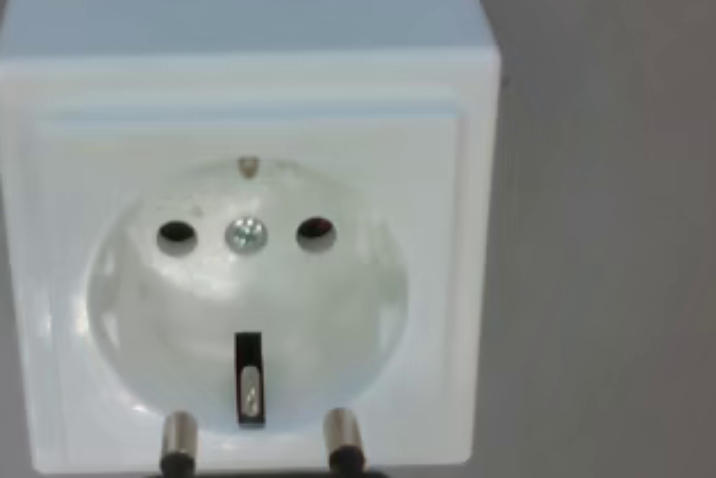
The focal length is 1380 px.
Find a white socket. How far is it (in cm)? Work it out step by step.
Position in the image: (246, 126)
Edges: (6, 210), (488, 199)
Apparent size = √((488 - 6)² + (210 - 199)²) = 482 px
Real size ≈ 5.8 cm
Depth = focal length · real size / apparent size = 1380 · 5.8 / 482 = 16.6 cm
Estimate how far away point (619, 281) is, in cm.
23.0
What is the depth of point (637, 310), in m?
0.233
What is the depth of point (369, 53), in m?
0.160
